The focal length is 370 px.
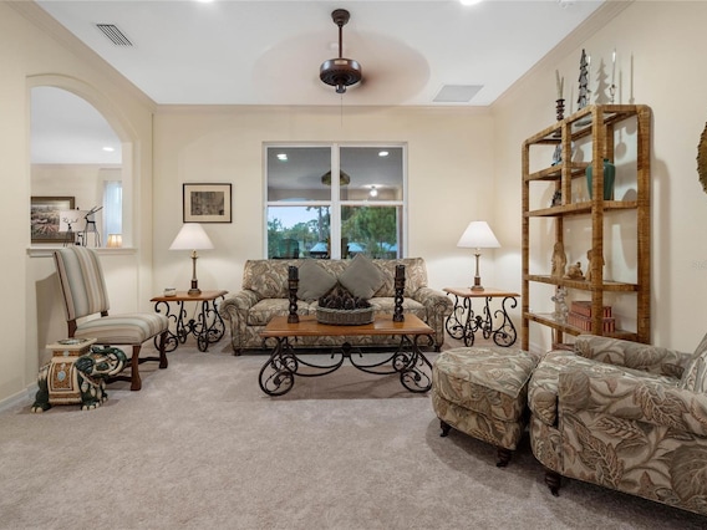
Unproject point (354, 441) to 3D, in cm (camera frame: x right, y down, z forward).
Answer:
(0, 98, 208)

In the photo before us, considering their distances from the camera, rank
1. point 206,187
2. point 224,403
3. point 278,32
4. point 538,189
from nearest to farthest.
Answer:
point 224,403
point 278,32
point 538,189
point 206,187

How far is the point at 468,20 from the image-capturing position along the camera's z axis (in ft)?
9.79

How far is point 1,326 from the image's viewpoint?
2.41 meters

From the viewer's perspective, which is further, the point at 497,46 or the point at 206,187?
the point at 206,187

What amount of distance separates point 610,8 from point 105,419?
451 cm

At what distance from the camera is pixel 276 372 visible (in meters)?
3.04

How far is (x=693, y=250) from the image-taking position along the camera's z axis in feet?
7.35

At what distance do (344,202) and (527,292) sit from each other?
96.6 inches

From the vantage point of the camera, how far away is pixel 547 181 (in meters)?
3.61

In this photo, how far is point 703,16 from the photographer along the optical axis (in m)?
2.19

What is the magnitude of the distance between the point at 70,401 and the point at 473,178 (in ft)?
15.2

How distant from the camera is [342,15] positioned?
281 centimetres

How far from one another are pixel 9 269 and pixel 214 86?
8.74 ft

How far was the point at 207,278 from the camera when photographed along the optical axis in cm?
464

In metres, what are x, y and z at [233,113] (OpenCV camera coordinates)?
(-1.51, -1.90, 4.62)

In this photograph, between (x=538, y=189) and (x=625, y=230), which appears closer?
(x=625, y=230)

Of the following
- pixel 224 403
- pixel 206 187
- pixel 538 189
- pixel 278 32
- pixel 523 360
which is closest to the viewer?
pixel 523 360

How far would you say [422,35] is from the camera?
3150 millimetres

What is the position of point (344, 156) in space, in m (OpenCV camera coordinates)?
(-0.13, -1.42, 4.87)

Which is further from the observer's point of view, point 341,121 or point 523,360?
point 341,121

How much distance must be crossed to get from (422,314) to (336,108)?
108 inches

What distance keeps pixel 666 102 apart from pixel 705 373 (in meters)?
1.79
